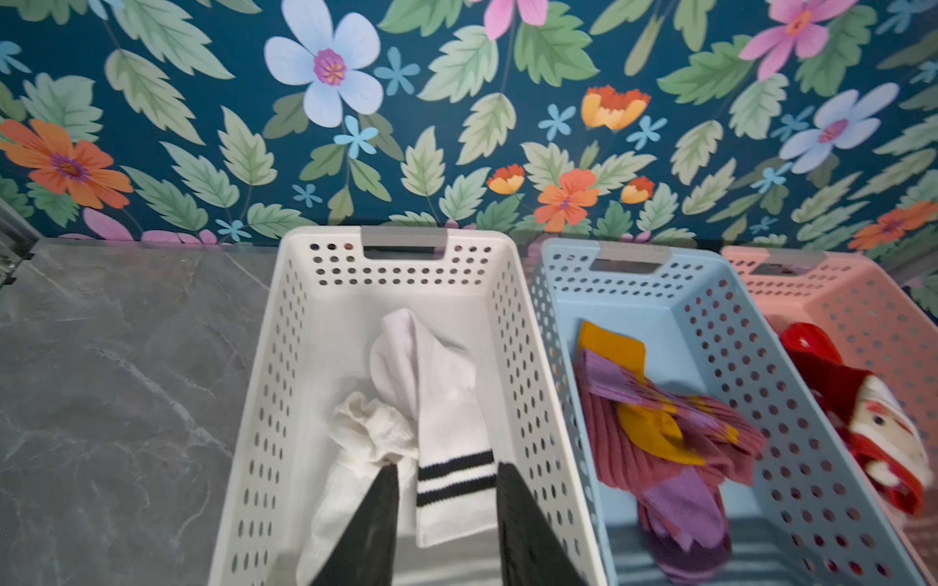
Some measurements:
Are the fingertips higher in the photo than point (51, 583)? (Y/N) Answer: Y
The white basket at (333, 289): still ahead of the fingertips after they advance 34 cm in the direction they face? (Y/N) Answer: N
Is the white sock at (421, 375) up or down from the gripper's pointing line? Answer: down
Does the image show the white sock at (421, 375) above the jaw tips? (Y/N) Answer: Y
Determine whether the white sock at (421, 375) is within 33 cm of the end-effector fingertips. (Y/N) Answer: Y
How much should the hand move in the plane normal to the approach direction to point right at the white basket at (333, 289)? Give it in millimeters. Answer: left 122 / down 60
